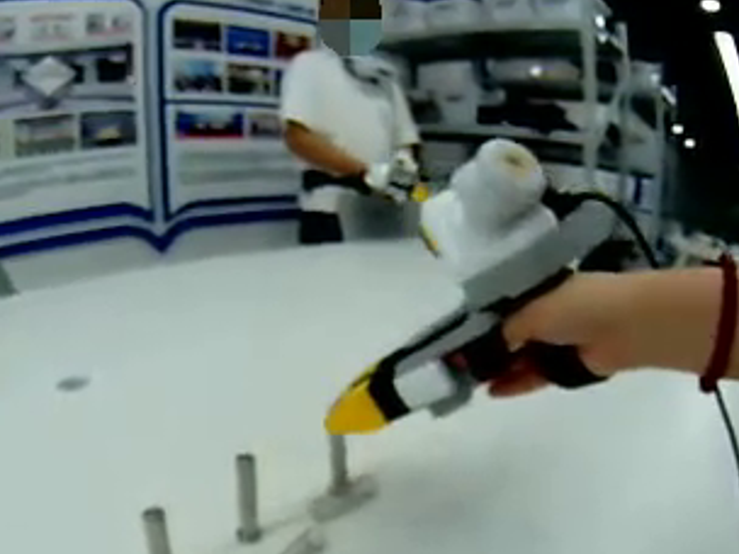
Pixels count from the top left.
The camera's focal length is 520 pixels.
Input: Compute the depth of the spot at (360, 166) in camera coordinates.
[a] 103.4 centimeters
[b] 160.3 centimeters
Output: [b] 160.3 centimeters
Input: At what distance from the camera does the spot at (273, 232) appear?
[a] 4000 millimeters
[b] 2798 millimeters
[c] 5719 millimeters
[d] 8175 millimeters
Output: [b] 2798 millimeters
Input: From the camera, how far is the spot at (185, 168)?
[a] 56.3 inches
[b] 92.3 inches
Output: [b] 92.3 inches
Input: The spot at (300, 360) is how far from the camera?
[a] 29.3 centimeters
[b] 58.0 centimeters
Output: [b] 58.0 centimeters
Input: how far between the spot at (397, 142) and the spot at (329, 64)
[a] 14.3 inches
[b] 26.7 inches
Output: [a] 14.3 inches
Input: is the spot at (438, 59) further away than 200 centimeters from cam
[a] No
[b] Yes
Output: [b] Yes
